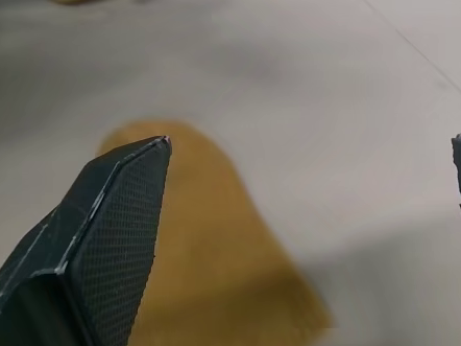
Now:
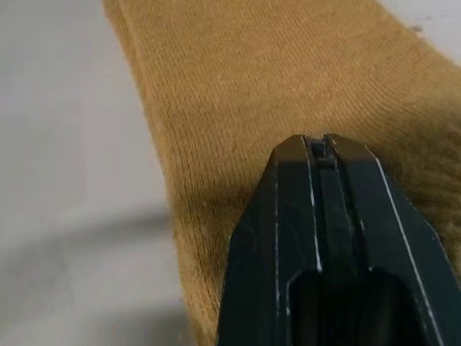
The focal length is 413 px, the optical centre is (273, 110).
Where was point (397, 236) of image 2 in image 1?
on the gripper
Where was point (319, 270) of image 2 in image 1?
on the gripper
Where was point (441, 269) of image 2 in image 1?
on the gripper
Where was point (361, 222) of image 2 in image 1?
on the gripper
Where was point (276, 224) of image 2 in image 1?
on the gripper
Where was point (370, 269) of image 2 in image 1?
on the gripper
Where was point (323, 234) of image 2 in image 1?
on the gripper
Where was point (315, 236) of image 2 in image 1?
on the gripper
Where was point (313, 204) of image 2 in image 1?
on the gripper
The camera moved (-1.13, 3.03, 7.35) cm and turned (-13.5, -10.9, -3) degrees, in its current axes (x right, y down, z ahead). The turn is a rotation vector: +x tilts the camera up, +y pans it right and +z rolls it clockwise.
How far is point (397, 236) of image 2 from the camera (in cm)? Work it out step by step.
Match in image 1: it moves with the camera, so can't triangulate
Estimated depth ≈ 6.2 cm
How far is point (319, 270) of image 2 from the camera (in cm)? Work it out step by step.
Match in image 1: it moves with the camera, so can't triangulate
Estimated depth ≈ 5.7 cm
